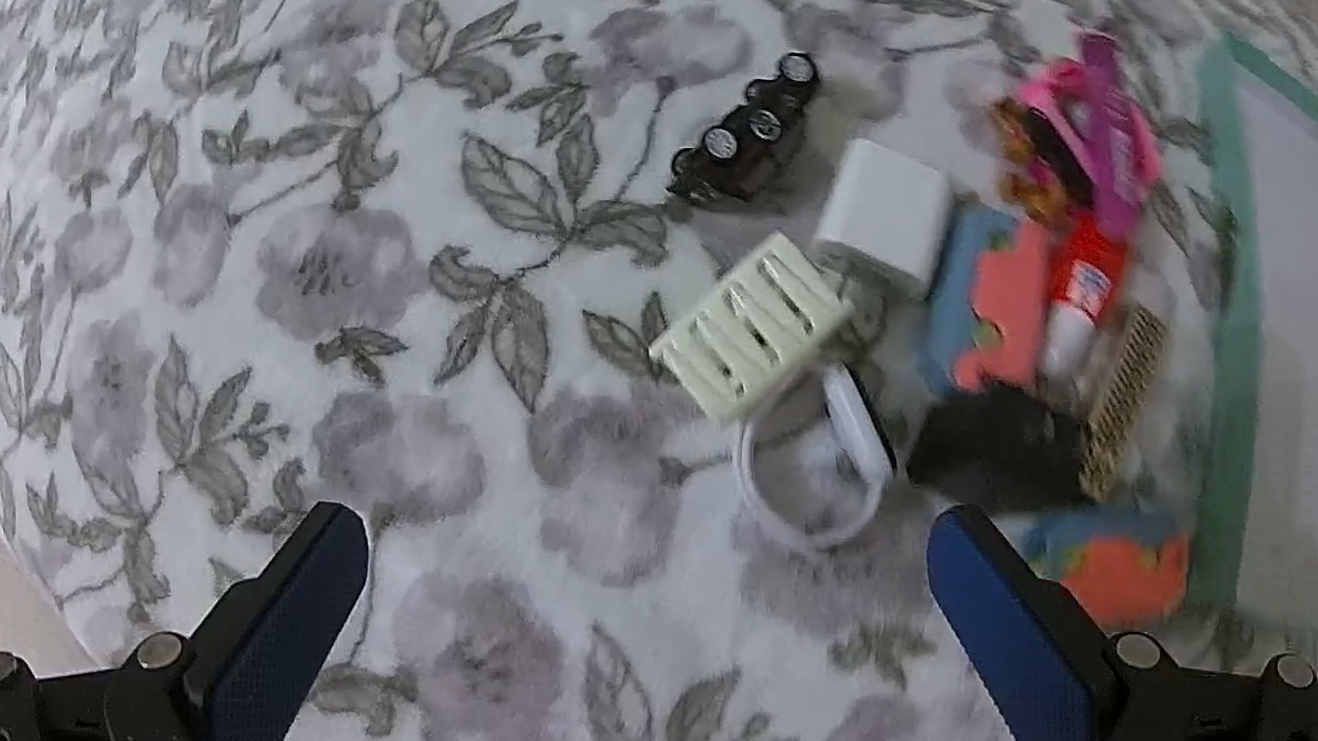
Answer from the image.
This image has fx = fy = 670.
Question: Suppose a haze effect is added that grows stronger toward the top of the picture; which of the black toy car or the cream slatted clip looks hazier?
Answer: the black toy car

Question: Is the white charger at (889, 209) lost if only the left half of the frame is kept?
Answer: yes

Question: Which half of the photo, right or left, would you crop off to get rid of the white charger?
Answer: right

